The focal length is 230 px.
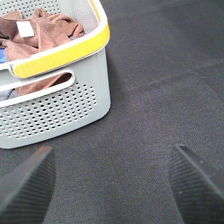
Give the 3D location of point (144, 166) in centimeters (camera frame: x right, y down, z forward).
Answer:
(5.2, 8.9, 38.3)

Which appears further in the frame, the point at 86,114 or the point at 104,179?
the point at 86,114

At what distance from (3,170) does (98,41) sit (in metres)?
0.277

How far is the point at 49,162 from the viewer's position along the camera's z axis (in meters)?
0.109

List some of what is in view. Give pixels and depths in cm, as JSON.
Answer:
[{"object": "towel", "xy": [42, 32], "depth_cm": 45.6}, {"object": "grey basket", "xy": [56, 116], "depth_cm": 38.4}]

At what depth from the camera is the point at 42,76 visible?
0.302 m

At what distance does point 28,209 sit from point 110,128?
348mm

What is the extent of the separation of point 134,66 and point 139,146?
212 mm

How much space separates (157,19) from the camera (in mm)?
655

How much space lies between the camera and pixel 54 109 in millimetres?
368

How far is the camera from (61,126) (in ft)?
1.341

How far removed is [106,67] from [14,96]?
172 millimetres

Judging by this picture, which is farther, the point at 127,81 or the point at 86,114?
the point at 127,81

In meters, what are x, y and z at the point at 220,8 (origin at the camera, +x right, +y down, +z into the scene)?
(0.311, -0.297, 0.655)

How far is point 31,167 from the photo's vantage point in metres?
0.094

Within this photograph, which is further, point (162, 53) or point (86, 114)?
point (162, 53)

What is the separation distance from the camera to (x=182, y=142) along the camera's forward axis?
1.323ft

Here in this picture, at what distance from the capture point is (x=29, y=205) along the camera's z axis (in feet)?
0.290
